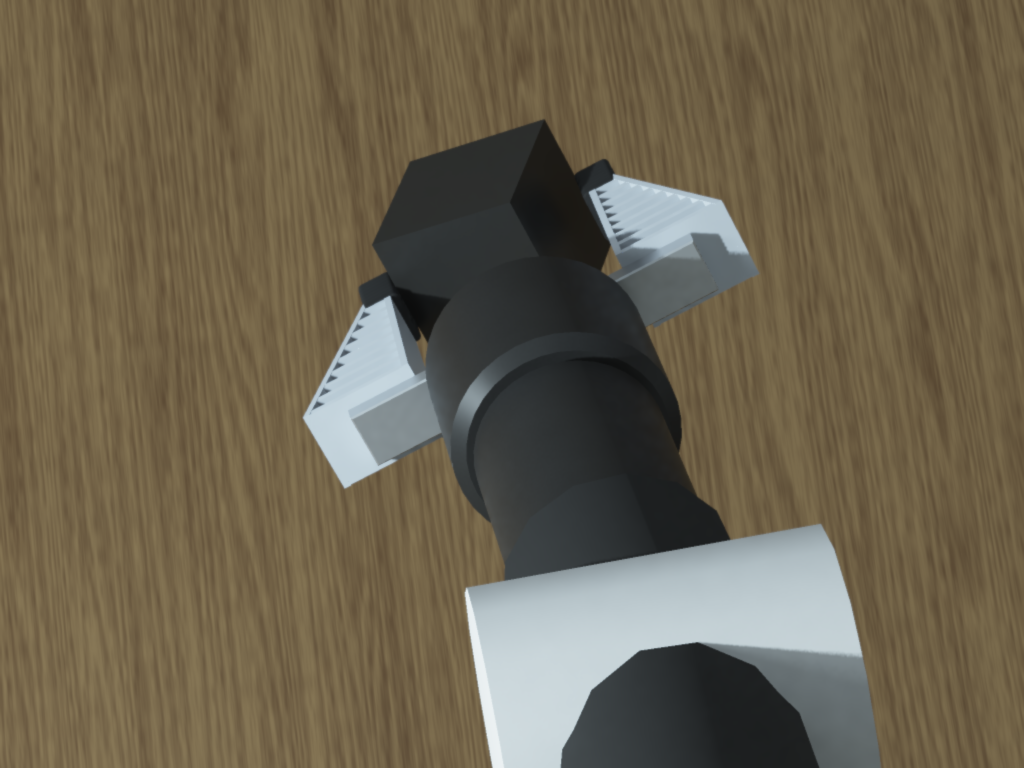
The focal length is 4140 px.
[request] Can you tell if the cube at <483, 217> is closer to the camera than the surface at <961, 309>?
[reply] Yes.
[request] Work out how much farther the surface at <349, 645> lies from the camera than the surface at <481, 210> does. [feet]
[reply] 3.4 feet.
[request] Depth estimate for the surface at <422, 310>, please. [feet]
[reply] 4.0 feet.
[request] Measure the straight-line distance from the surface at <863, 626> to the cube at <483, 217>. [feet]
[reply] 3.6 feet.
